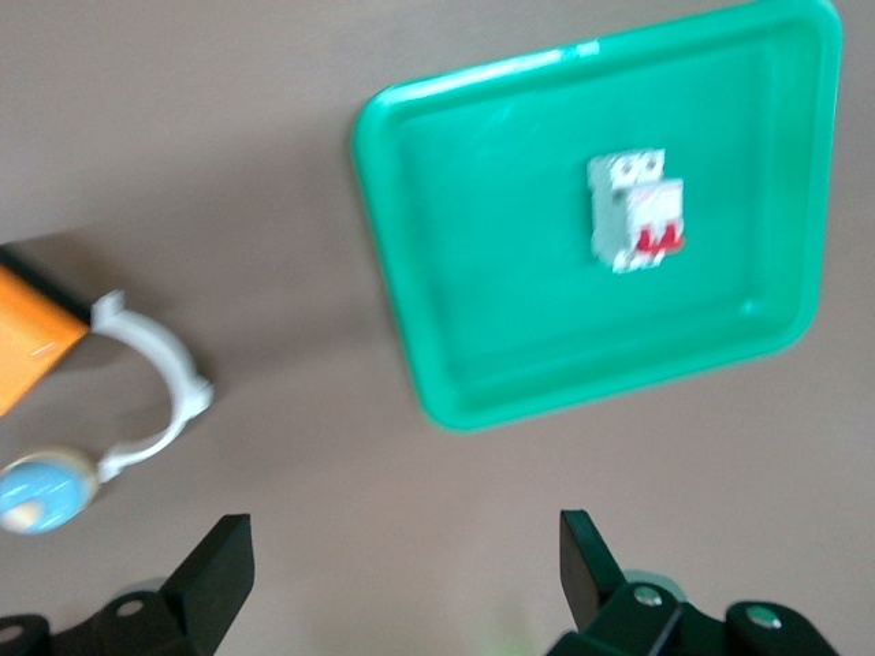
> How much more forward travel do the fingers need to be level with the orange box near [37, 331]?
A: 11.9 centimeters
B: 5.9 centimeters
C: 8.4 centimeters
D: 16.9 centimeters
D
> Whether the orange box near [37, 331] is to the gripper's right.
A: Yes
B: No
B
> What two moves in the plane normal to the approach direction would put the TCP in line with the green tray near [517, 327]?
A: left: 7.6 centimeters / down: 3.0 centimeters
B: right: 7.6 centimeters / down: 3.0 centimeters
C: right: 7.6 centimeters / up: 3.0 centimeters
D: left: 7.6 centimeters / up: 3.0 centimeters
C
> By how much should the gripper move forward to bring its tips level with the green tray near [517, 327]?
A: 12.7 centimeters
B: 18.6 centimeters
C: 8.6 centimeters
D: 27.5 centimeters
D
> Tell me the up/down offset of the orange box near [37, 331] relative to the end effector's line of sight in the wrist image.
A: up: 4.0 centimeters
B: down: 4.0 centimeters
A
